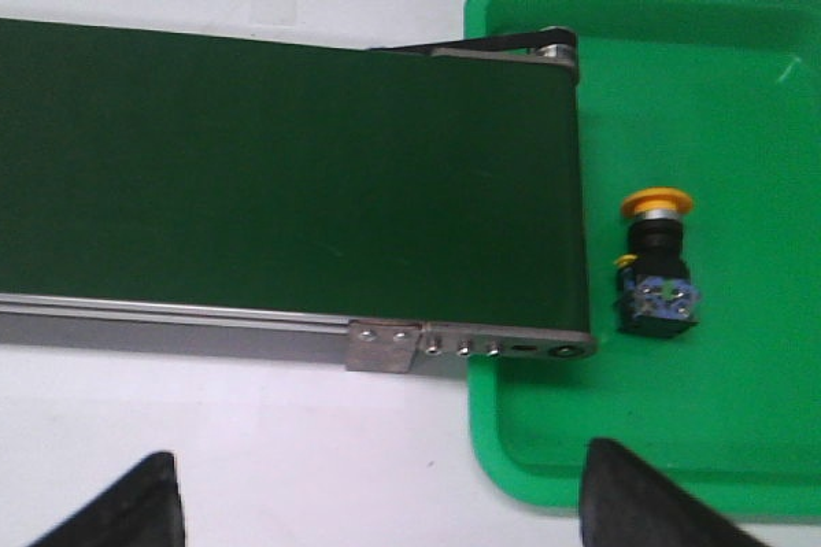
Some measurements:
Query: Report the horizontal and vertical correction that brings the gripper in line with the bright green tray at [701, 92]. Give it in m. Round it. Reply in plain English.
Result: The gripper is lined up with the bright green tray once it moves 0.20 meters to the right and 0.05 meters up.
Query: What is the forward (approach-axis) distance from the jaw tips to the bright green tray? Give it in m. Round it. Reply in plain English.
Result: The forward offset of the bright green tray from the gripper's fingertips along the gripper's pointing direction is 0.37 meters.
